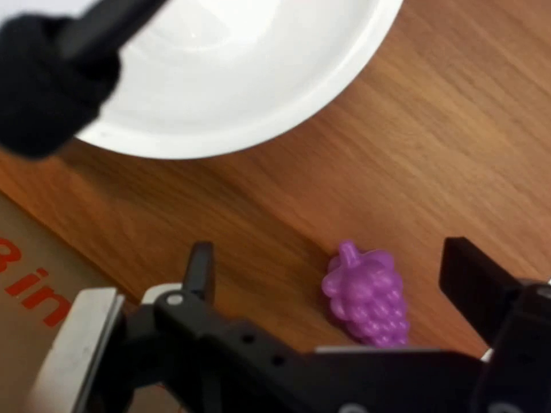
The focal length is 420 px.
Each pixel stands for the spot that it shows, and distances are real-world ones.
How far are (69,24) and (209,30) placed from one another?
190mm

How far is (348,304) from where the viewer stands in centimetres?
23.7

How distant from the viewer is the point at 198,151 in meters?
0.19

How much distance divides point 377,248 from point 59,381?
21.3 cm

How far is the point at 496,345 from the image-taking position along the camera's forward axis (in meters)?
0.09

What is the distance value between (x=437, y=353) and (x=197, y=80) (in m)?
0.19

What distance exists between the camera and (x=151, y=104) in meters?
0.21

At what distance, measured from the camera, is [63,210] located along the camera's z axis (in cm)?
26.1

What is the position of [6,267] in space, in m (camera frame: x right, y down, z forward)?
(-0.151, 0.034, 0.230)

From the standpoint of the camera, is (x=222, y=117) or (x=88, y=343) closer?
(x=88, y=343)

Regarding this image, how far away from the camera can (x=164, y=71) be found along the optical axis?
0.24 metres

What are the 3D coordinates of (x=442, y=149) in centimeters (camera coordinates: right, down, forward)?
(10.2, -3.5, 26.3)

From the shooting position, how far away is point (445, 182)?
10.40 inches

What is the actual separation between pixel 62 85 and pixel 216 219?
195 mm

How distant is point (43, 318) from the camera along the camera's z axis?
0.22m

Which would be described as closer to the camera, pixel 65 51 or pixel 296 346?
pixel 65 51

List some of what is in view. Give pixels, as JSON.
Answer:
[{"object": "blurred black cable", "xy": [119, 23]}]

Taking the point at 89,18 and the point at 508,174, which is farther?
the point at 508,174
